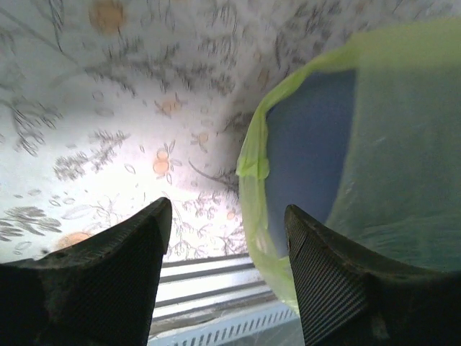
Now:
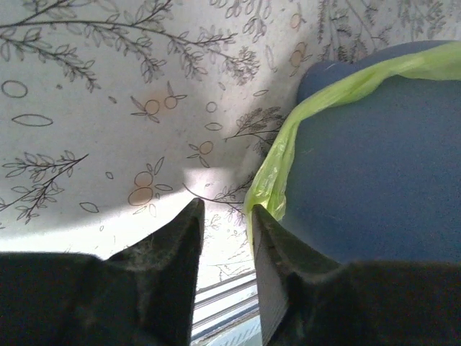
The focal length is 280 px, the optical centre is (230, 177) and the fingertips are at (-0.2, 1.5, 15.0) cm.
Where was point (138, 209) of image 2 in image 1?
[159, 176]
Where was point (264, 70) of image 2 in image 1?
[239, 87]
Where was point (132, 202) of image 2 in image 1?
[156, 170]
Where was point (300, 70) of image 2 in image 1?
[267, 87]
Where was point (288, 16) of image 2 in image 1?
[251, 54]
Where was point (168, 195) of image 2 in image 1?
[179, 169]
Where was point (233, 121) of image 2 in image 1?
[221, 120]
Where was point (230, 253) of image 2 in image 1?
[231, 229]
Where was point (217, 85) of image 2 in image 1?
[207, 96]
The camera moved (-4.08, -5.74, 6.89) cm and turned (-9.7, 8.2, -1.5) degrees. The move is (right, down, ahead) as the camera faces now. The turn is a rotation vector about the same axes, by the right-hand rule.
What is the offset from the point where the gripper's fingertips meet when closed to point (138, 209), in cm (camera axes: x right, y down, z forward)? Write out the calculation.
Same point in image 1: (159, 176)
Lens distortion: small
Without the rotation = (159, 176) rotated by (9.7, -8.2, 1.5) degrees = (113, 124)
Shift in y = 124 - 209 = -85 px
Pixels from centre = 124 - 177 = -53 px
Depth = (focal length * move down - pixels from centre * move ahead) / shift = (280 * (-5.74) - (-53) * 6.89) / (-85) = (-1607.2 - (-365.17)) / (-85) = -1242.03 / (-85) = 14.6 cm
Right of the camera = (x - centre x) * depth / focal length = (138 - 230) * 14.6 / 280 = -4.8 cm
Down from the camera = (y - centre y) * depth / focal length = (209 - 177) * 14.6 / 280 = 1.7 cm
Offset = (right, down, depth) - fingertips = (-4.8, 1.7, 14.6) - (-0.2, 1.5, 15.0) = (-4.6, 0.2, -0.4) cm
Is that point where the fingertips would close? maybe
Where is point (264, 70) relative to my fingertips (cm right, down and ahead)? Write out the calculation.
Same point in image 1: (239, 87)
Lens distortion: small
Without the rotation = (239, 87) rotated by (9.7, -8.2, 1.5) degrees = (201, 30)
Shift in x = 201 - 264 = -63 px
Pixels from centre = 201 - 230 = -29 px
Depth = (focal length * move right - pixels from centre * move ahead) / shift = (280 * (-4.08) - (-29) * 6.89) / (-63) = (-1142.4 - (-199.81)) / (-63) = -942.59 / (-63) = 15.0 cm
Right of the camera = (x - centre x) * depth / focal length = (264 - 230) * 15.0 / 280 = 1.8 cm
Down from the camera = (y - centre y) * depth / focal length = (70 - 177) * 15.0 / 280 = -5.7 cm
Offset = (right, down, depth) - fingertips = (1.8, -5.7, 15.0) - (-0.2, 1.5, 15.0) = (2.0, -7.2, 0.0) cm
Is that point where the fingertips would close? no
